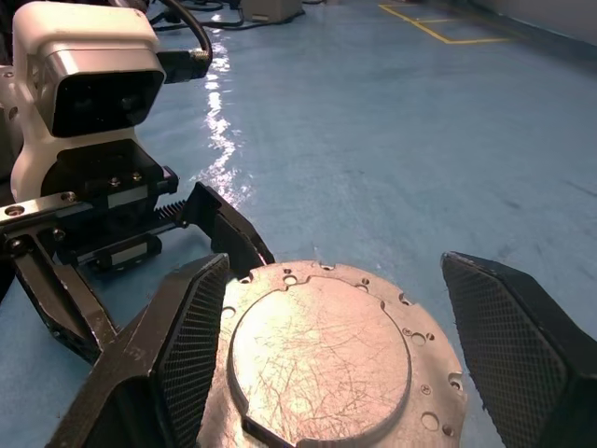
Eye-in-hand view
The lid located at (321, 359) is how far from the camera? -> It's 9.3 cm away.
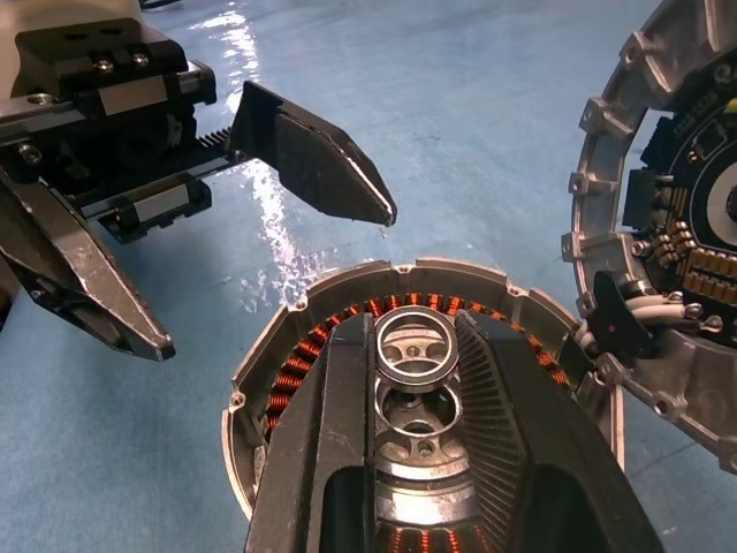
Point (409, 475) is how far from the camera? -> It's 9.0 cm away.
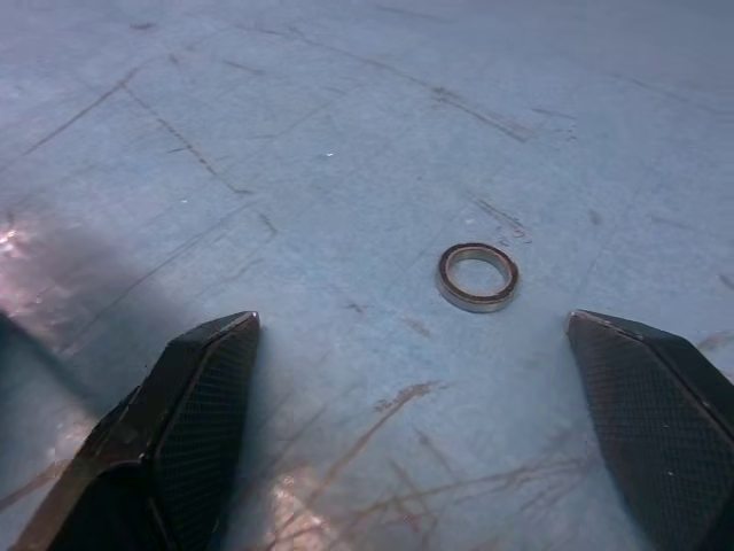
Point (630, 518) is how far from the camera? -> It's 8.3 cm away.
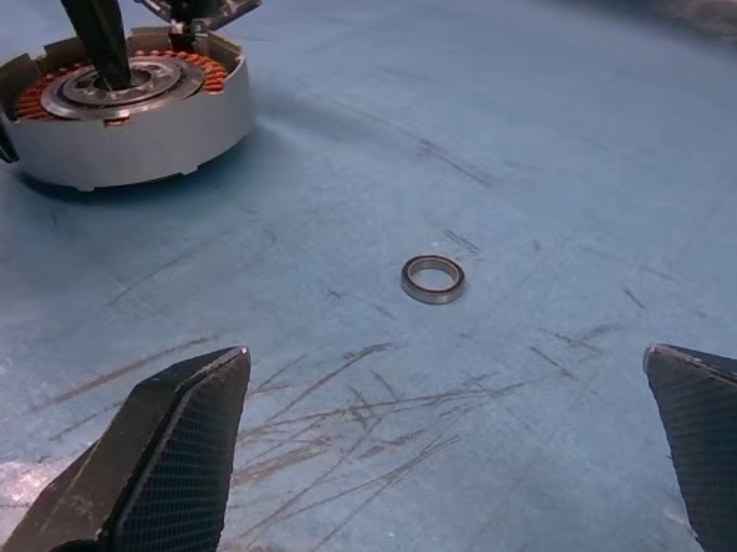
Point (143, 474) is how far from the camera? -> It's 6.5 cm away.
